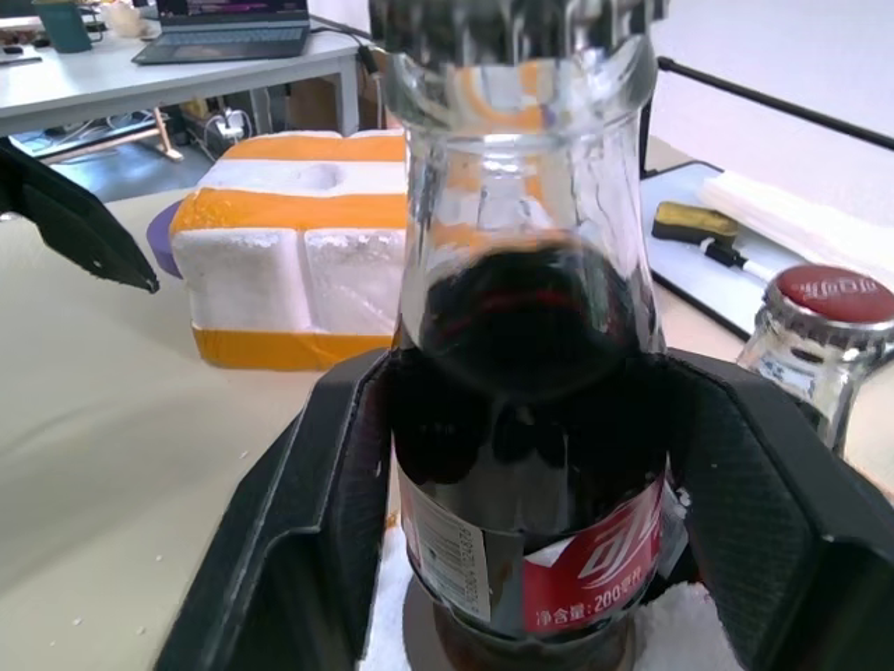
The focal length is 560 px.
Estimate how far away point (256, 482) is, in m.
0.064
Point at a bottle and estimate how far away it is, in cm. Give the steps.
Pixel: (532, 462)
Edges: (397, 336), (661, 333)
Apparent span = sqrt((661 - 397)**2 + (336 - 333)**2) = 264 px
True span ~ 4.1 cm
Distance from the camera = focal length * true span / apparent span = 560 * 4.1 / 264 = 8.7 cm
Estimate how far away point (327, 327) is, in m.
0.337
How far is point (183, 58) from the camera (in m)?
1.048
